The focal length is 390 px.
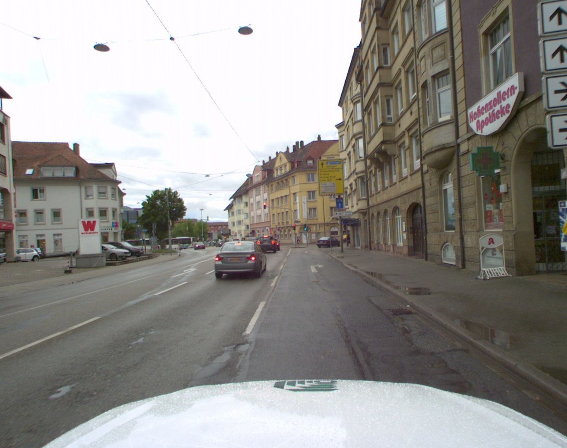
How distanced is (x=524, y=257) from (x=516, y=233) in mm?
657

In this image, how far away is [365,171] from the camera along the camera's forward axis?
32.0 metres

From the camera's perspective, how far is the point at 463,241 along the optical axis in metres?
13.2

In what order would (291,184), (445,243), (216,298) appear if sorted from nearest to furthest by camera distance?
(216,298), (445,243), (291,184)

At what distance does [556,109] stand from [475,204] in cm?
875

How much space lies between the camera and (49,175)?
189 feet

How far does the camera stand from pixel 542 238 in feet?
33.8

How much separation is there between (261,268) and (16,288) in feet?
35.0

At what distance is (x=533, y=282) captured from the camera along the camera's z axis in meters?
8.80

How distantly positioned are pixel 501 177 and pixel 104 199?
58.1m

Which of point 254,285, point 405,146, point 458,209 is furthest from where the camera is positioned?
point 405,146

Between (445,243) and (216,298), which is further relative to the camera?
(445,243)

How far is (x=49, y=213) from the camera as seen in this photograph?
57.0m

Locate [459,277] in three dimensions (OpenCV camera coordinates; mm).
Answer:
(5256, 1568, 11242)

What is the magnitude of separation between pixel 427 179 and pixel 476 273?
6375 mm

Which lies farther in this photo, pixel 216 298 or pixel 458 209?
pixel 458 209

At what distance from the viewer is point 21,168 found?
2276 inches

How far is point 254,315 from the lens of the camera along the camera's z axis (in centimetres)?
753

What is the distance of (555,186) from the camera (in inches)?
408

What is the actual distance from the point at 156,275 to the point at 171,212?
169 feet

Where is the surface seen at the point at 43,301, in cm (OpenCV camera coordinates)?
(-697, 224, 1162)

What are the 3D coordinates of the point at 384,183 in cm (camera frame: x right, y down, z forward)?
(692, -271, 2609)

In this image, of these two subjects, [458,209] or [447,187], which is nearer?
[458,209]
